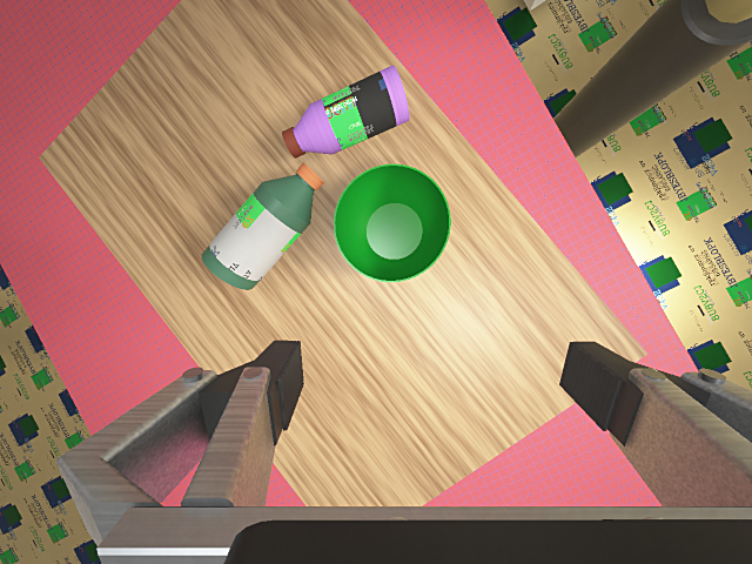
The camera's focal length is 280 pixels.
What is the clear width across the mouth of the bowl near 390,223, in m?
0.114m
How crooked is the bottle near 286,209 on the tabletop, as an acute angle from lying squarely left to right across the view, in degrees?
46 degrees
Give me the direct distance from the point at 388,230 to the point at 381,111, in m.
0.125m
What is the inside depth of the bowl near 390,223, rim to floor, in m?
0.058m
